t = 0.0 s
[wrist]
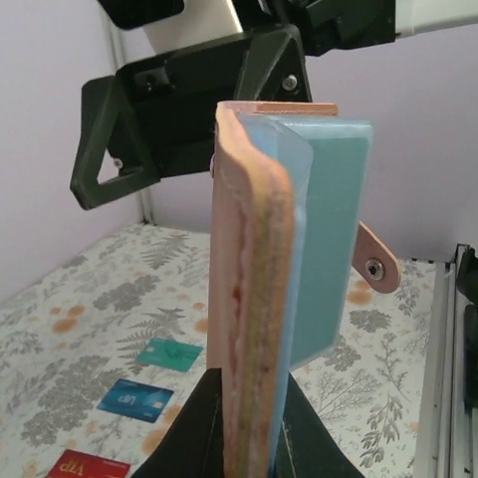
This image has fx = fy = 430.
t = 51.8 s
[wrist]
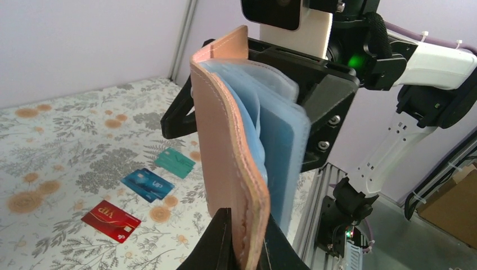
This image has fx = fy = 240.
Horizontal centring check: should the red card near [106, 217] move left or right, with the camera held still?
Right
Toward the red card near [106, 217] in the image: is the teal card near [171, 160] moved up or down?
Down
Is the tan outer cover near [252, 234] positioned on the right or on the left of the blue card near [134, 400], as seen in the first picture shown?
Right
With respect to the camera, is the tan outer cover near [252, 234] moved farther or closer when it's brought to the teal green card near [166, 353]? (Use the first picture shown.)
Farther
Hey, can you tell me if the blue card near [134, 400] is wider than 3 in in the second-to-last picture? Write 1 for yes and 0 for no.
0
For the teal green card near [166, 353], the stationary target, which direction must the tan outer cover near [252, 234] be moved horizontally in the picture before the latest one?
Left
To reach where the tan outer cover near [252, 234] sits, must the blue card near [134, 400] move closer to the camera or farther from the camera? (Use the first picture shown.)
Closer
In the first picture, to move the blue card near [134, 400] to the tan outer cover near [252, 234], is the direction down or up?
Up
